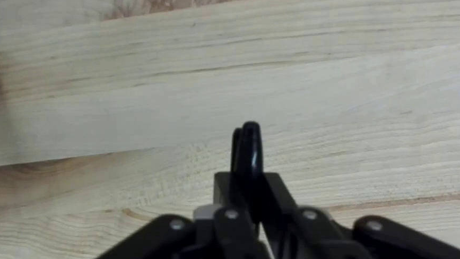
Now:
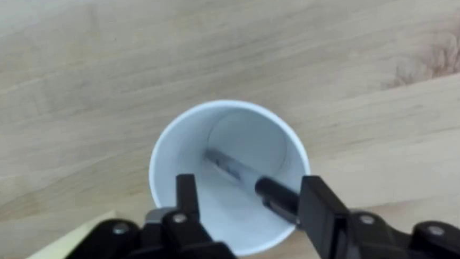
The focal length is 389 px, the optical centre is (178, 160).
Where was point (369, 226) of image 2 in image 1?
on the gripper
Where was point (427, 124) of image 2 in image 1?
[146, 66]
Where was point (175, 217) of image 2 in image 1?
on the gripper
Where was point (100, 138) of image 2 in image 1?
out of view
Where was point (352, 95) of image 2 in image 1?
[69, 23]
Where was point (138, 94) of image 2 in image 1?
out of view
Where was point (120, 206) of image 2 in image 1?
out of view
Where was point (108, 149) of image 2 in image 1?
out of view
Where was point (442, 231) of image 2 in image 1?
on the gripper
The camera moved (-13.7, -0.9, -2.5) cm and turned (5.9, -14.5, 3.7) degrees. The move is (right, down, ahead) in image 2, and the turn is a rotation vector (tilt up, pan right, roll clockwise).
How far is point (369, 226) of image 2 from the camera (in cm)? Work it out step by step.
Same point in image 1: it moves with the camera, so can't triangulate
Estimated depth ~ 12.1 cm
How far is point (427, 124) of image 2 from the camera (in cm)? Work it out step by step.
Same point in image 1: (146, 66)
Lens distortion: small
With the camera's turn undone = (146, 66) rotated by (-5.9, 14.5, -3.7) degrees = (240, 106)
Shift in x = 240 - 427 = -187 px
Pixels from centre = 240 - 178 = 62 px
Depth = (focal length * move right - pixels from centre * move ahead) / shift = (389 * (-13.7) - 62 * (-2.5)) / (-187) = (-5329.3 - (-155)) / (-187) = -5174.3 / (-187) = 27.7 cm
